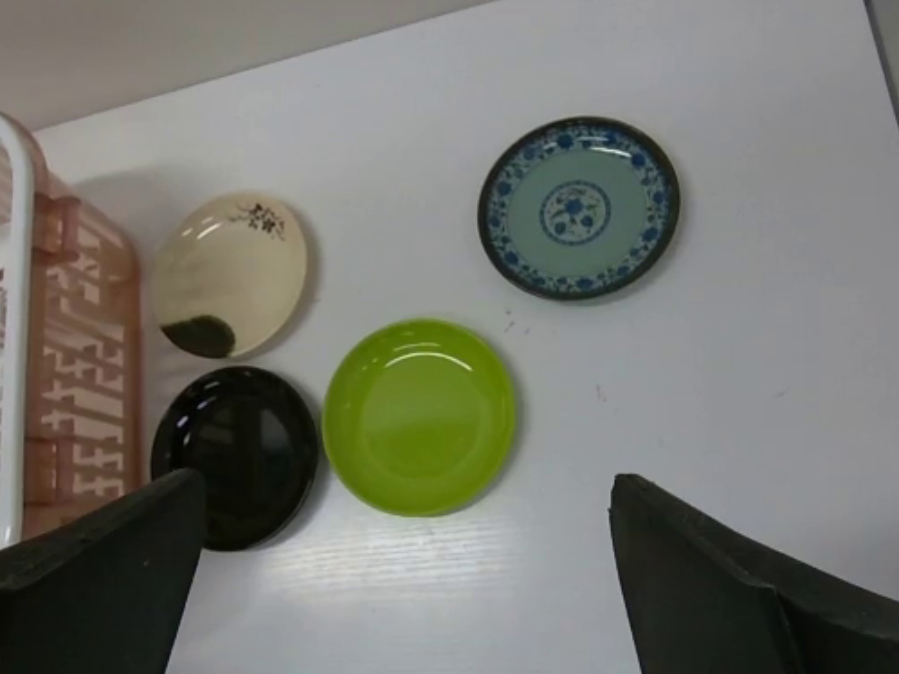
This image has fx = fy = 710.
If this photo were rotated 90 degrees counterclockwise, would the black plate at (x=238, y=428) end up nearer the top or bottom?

bottom

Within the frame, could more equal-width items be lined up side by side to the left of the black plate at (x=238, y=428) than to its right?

no

